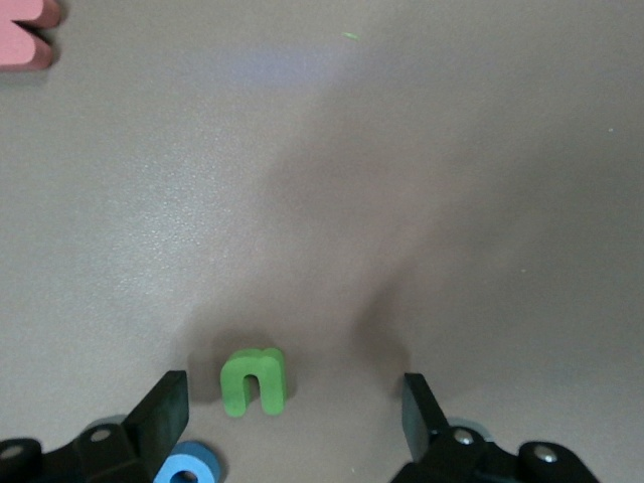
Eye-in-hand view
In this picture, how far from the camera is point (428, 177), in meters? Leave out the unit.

0.137

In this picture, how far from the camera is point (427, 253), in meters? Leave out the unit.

0.142

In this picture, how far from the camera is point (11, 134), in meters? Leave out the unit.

0.141

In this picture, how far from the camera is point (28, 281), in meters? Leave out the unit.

0.150

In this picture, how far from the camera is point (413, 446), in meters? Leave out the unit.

0.131

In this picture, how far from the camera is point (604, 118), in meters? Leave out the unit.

0.132

